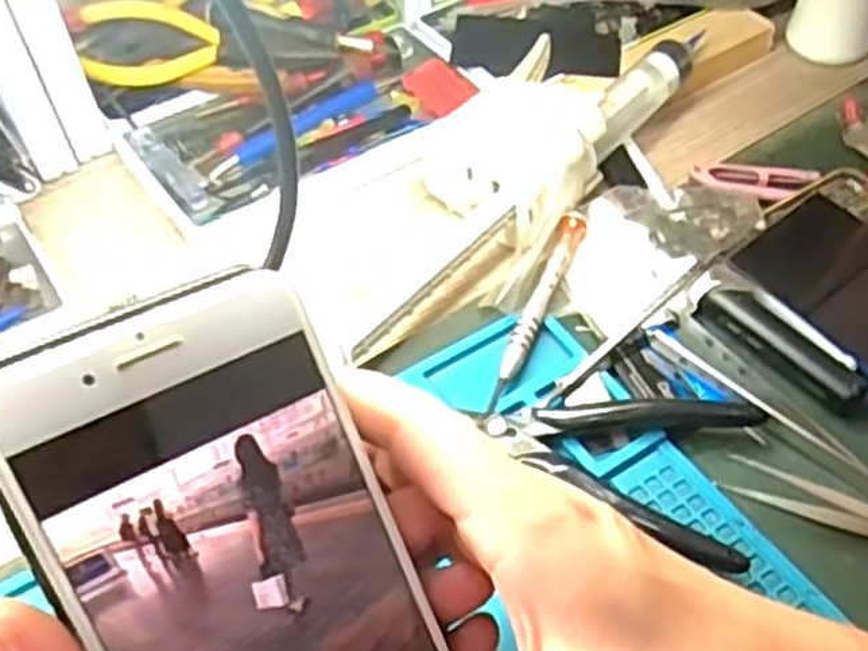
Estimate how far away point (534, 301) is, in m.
0.400
